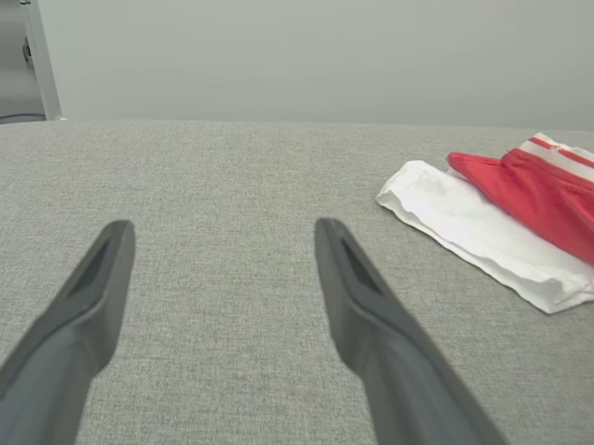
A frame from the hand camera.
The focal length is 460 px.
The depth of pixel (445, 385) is 3 in.
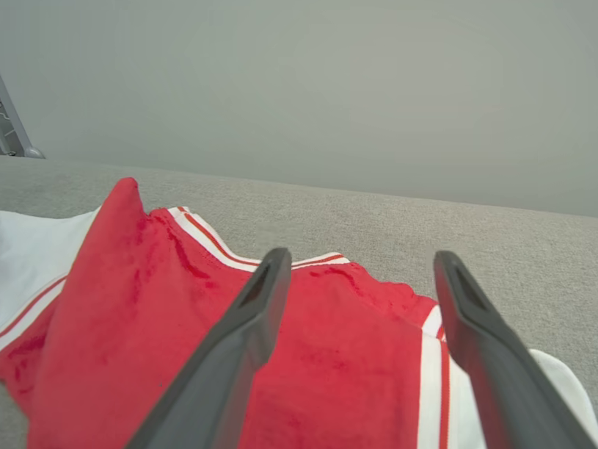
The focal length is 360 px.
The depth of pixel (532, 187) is 19 in.
